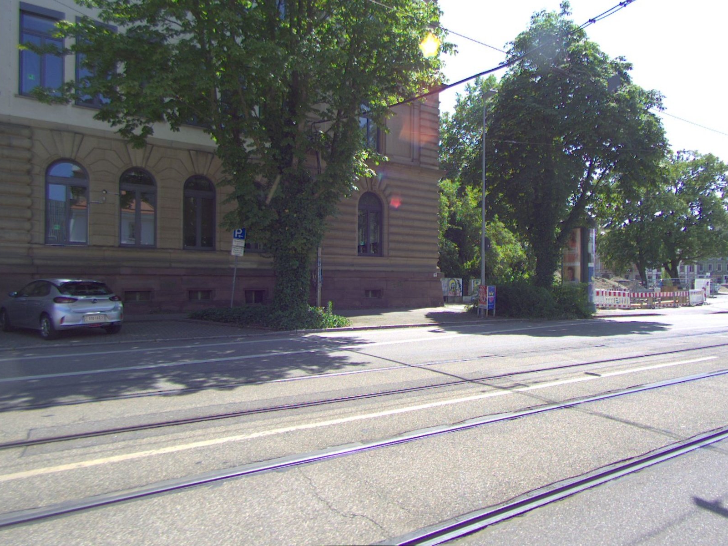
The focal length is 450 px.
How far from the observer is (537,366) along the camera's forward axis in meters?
7.87

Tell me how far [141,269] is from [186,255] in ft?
5.64

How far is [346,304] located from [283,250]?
24.6 feet

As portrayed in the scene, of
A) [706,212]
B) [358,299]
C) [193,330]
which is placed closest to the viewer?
[193,330]

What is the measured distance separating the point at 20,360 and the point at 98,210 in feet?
29.5

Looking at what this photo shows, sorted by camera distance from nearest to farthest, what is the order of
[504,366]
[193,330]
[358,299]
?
[504,366] < [193,330] < [358,299]

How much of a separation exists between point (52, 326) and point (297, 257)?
647cm

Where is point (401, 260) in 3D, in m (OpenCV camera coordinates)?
(1.94, -0.61, 22.79)

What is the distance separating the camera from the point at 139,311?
16850 millimetres

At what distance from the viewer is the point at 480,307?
17.9 m

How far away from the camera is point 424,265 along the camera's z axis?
23.4 m

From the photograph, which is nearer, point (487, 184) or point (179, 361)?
point (179, 361)

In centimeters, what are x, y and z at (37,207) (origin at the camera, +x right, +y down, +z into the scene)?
(-1120, -218, 1562)

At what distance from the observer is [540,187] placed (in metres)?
19.7

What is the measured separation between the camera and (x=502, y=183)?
20073 millimetres

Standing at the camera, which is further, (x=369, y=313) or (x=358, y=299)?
(x=358, y=299)

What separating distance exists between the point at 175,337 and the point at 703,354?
12408 mm

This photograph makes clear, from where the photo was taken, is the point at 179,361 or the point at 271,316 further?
the point at 271,316

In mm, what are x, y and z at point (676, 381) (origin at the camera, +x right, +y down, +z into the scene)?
(4784, 1584, 6753)

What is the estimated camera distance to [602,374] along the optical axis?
715 centimetres

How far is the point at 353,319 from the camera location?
53.0 ft

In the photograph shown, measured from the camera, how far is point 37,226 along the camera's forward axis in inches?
614

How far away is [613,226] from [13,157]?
7302 centimetres
